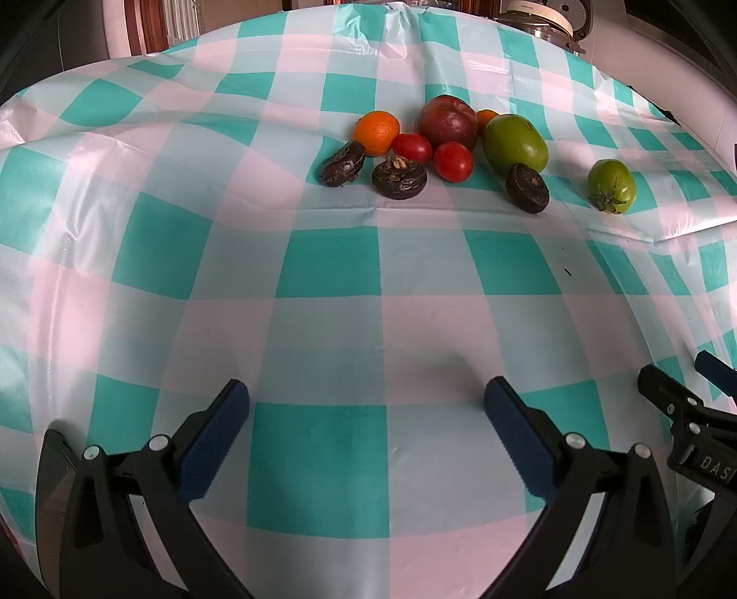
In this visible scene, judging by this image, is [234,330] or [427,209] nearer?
[234,330]

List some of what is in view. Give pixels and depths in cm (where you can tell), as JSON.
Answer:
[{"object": "big green tomato", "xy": [515, 143], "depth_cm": 18.5}, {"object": "lone green tomato", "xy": [611, 186]}, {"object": "checked tablecloth", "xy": [332, 276], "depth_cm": 15.2}, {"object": "dark red apple", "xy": [447, 120], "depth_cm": 20.5}, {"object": "cooker", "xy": [547, 18]}]

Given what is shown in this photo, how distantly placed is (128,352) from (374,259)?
0.154 m

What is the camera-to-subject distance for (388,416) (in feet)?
0.357

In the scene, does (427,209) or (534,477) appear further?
(427,209)

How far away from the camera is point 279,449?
9.9 cm

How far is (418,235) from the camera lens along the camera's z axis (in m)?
0.173

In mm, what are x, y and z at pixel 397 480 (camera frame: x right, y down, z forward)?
(11, 67, 93)

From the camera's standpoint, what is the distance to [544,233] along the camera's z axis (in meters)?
0.180

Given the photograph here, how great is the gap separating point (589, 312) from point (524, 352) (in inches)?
2.53

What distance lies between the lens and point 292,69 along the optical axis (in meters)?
0.222

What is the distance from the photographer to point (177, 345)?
0.410 feet

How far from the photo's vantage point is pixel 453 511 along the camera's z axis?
84 millimetres

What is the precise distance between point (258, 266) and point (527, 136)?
232 mm

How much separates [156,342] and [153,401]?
0.035 m

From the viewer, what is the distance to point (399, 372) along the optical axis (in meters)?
0.120

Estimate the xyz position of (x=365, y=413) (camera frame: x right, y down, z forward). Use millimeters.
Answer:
(-1, 44, 109)

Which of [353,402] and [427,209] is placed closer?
[353,402]
